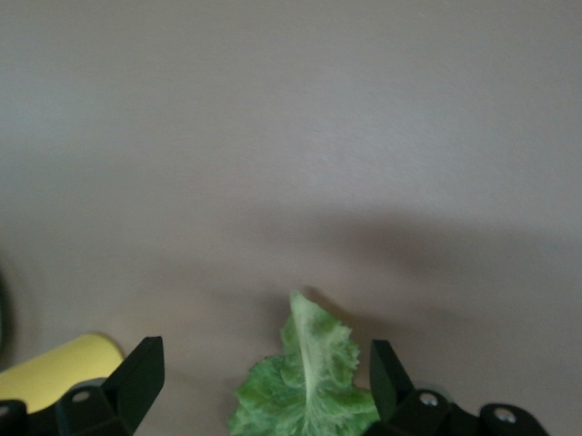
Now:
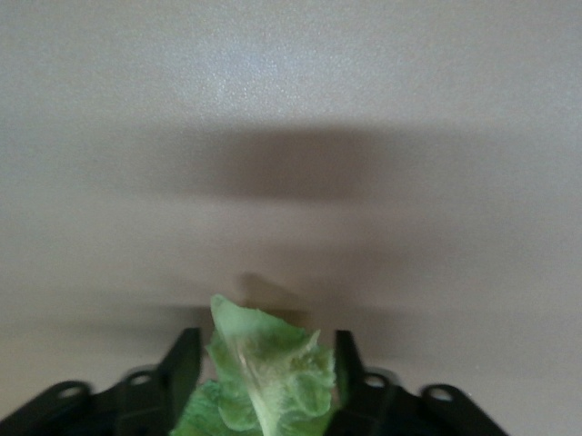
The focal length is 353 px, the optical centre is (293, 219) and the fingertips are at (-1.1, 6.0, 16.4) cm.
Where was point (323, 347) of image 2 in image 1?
[352, 340]
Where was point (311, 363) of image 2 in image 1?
[343, 349]
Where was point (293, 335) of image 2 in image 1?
[334, 326]
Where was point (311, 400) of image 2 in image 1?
[340, 375]
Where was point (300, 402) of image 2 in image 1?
[332, 374]
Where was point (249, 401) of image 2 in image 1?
[302, 368]
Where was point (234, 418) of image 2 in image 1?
[289, 378]
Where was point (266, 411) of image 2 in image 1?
[311, 376]
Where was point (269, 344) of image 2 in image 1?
[319, 326]
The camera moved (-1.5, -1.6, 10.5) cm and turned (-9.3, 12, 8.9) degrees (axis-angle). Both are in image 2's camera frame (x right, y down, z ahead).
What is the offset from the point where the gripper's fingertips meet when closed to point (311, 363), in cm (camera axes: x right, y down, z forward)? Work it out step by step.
In image 1: (343, 349)
Lens distortion: small
Without the rotation = (343, 349) rotated by (9.3, -12, -8.9) degrees = (282, 283)
Parallax in y = 283 - 363 = -80 px
Pixels from centre = 283 - 219 = 64 px
Depth = (focal length * move down - pixels from centre * move ahead) / parallax = (353 * (-1.6) - 64 * 10.5) / (-80) = (-564.8 - 672) / (-80) = -1236.8 / (-80) = 15.5 cm
Right of the camera = (x - centre x) * depth / focal length = (311 - 293) * 15.5 / 353 = 0.8 cm
Down from the camera = (y - centre y) * depth / focal length = (363 - 219) * 15.5 / 353 = 6.3 cm
From the fingertips = (right, down, depth) - fingertips = (0.8, 6.3, 15.5) - (-1.1, 6.0, 16.4) = (1.9, 0.3, -0.9) cm
If I closed now, would that point be between the fingertips? yes
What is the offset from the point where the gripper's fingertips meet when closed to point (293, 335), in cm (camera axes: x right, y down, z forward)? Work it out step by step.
In image 1: (334, 326)
Lens distortion: small
Without the rotation = (334, 326) rotated by (9.3, -12, -8.9) degrees = (271, 264)
Parallax in y = 264 - 335 = -71 px
Pixels from centre = 264 - 219 = 45 px
Depth = (focal length * move down - pixels from centre * move ahead) / parallax = (353 * (-1.6) - 45 * 10.5) / (-71) = (-564.8 - 472.5) / (-71) = -1037.3 / (-71) = 14.6 cm
Right of the camera = (x - centre x) * depth / focal length = (293 - 293) * 14.6 / 353 = 0.0 cm
Down from the camera = (y - centre y) * depth / focal length = (335 - 219) * 14.6 / 353 = 4.8 cm
From the fingertips = (right, down, depth) - fingertips = (0.0, 4.8, 14.6) - (-1.1, 6.0, 16.4) = (1.1, -1.2, -1.8) cm
If I closed now, would that point be between the fingertips? maybe
